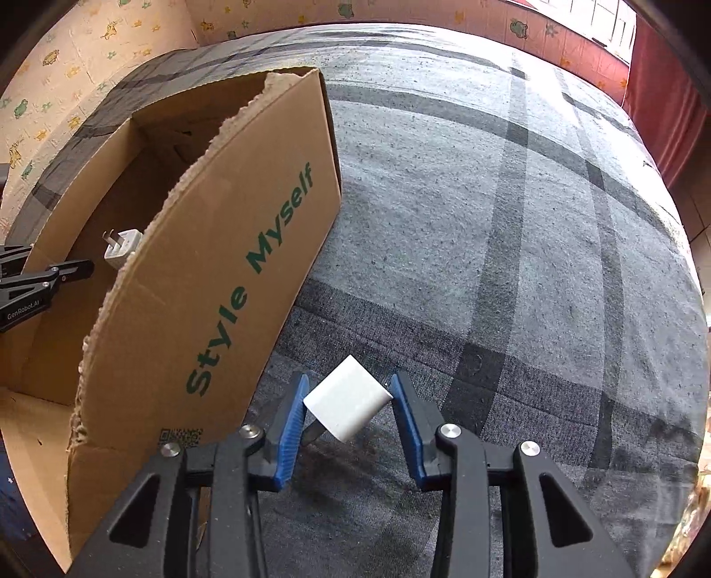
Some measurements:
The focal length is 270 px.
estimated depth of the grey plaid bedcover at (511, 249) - 18 centimeters
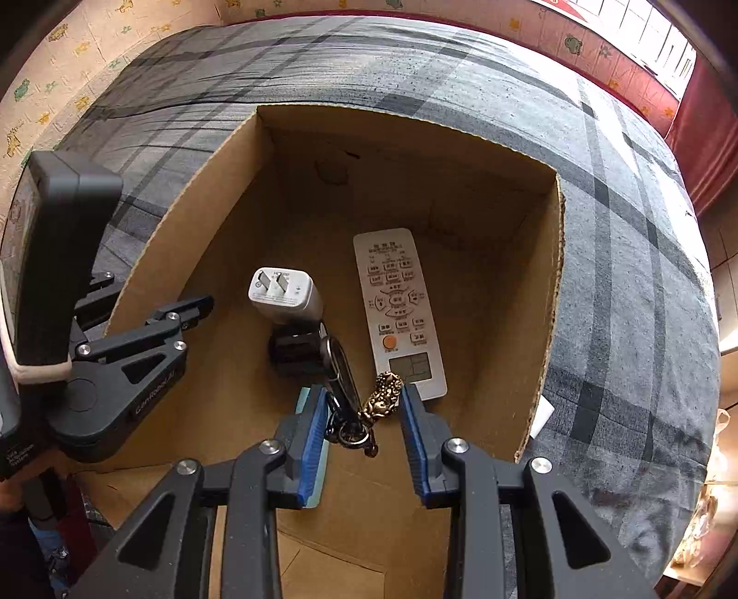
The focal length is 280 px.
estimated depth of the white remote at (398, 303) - 20 centimeters
